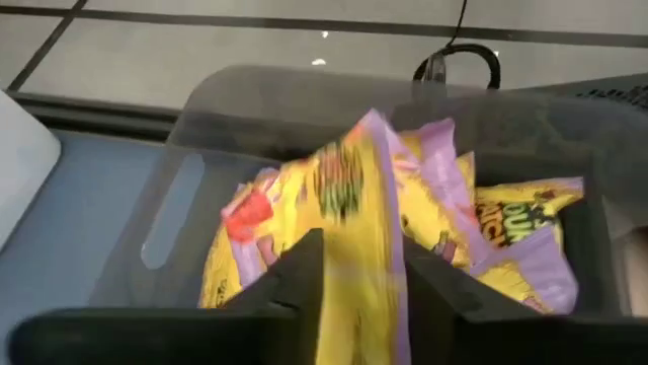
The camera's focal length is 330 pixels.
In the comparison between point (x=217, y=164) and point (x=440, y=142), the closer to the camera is point (x=440, y=142).
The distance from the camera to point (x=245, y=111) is 174 millimetres.
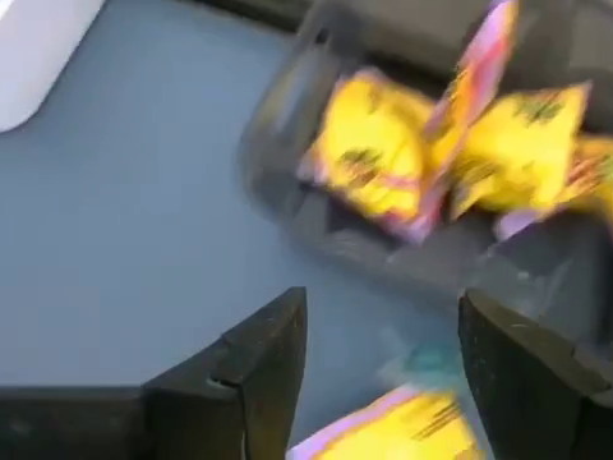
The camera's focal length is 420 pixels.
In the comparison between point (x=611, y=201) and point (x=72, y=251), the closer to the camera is point (x=611, y=201).
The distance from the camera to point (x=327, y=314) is 209 millimetres.
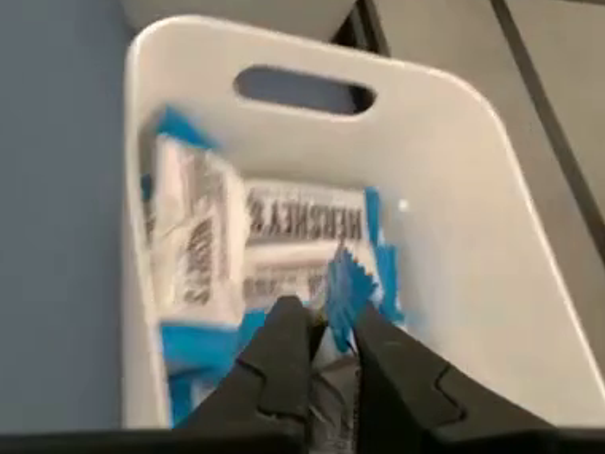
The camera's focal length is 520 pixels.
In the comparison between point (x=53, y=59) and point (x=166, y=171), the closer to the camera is point (x=166, y=171).
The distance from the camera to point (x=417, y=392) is 68 millimetres.
